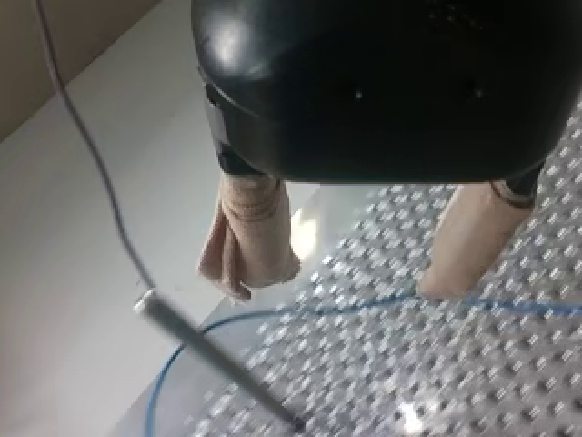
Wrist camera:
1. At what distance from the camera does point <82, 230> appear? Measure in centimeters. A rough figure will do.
Roughly 171cm from the viewpoint.
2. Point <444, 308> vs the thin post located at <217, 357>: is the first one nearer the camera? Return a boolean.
false
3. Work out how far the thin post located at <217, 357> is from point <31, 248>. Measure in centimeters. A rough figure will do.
Close to 165cm.
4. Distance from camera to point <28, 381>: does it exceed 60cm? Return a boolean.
true
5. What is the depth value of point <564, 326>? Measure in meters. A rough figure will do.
That's 0.31m.
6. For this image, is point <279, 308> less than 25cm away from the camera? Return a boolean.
false
